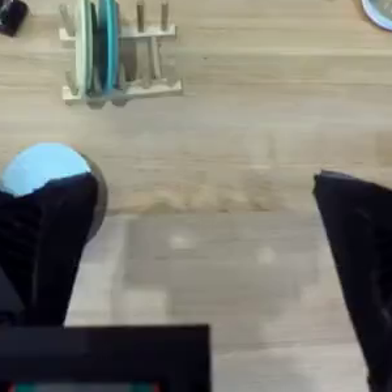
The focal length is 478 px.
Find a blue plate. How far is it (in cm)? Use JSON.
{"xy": [41, 167], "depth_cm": 48.9}
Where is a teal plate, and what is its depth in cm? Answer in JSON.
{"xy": [107, 37], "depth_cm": 41.7}
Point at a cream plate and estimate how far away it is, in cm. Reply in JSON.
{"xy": [81, 37], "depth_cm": 42.8}
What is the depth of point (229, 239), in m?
0.50
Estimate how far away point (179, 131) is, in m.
0.52
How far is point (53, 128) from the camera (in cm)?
50.7
